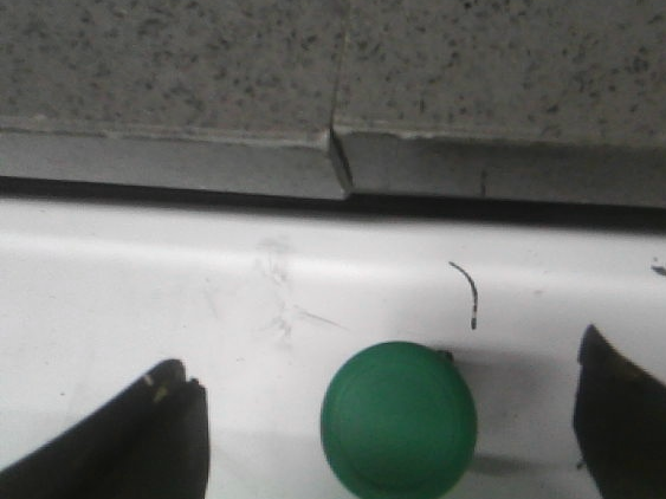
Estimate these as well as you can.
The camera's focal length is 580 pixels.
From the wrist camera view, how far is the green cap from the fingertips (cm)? about 2.8 cm
